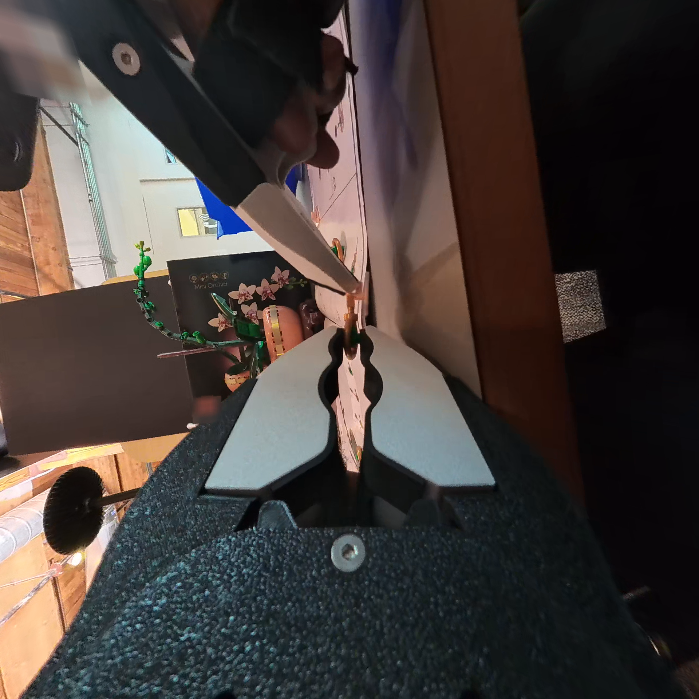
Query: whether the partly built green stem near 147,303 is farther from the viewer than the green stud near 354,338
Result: Yep.
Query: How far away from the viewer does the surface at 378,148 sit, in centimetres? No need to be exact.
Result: 13 cm.
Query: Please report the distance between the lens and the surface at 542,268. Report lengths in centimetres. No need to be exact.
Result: 9 cm.
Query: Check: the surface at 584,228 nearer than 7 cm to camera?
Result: Nope.
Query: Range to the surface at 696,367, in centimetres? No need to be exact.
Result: 11 cm.
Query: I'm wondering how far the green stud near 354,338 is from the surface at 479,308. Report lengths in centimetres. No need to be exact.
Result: 6 cm.
